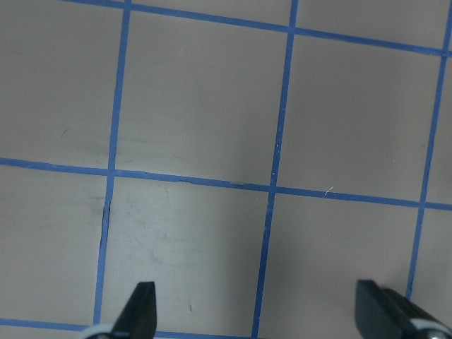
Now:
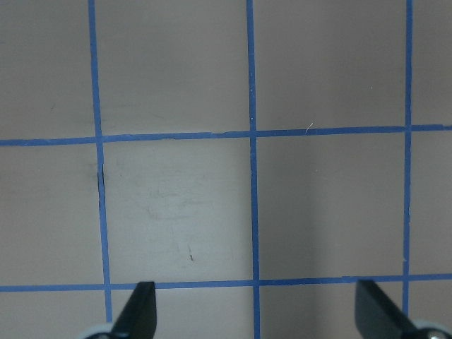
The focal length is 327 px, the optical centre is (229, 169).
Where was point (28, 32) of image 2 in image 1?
[51, 48]
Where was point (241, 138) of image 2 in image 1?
[260, 191]
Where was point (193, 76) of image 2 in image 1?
[221, 122]
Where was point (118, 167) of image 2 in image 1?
[127, 205]
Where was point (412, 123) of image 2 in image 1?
[427, 200]
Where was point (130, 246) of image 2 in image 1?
[127, 289]
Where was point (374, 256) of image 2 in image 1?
hidden
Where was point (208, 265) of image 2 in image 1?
[207, 317]
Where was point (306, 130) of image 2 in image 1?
[325, 192]
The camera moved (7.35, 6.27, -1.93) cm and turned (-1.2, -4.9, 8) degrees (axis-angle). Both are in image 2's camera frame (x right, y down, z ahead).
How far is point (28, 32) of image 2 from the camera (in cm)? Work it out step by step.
Same point in image 1: (51, 48)
Lens distortion: small
With the camera's turn undone = (51, 48) rotated by (1.2, 4.9, -8) degrees = (70, 69)
Disparity in x = 70 - 28 = 42 px
Pixels from centre = 70 - 229 = -159 px
Depth = (focal length × move right - pixels from centre × move ahead) / disparity = (327 × 7.35 - (-159) × (-1.93)) / 42 = (2403.45 - 306.87) / 42 = 2096.58 / 42 = 49.9 cm
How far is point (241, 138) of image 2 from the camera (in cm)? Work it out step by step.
Same point in image 1: (260, 191)
Lens distortion: small
With the camera's turn undone = (260, 191) rotated by (1.2, 4.9, -8) degrees = (291, 178)
Disparity in x = 291 - 241 = 50 px
Pixels from centre = 291 - 229 = 62 px
Depth = (focal length × move right - pixels from centre × move ahead) / disparity = (327 × 7.35 - 62 × (-1.93)) / 50 = (2403.45 - (-119.66)) / 50 = 2523.11 / 50 = 50.5 cm
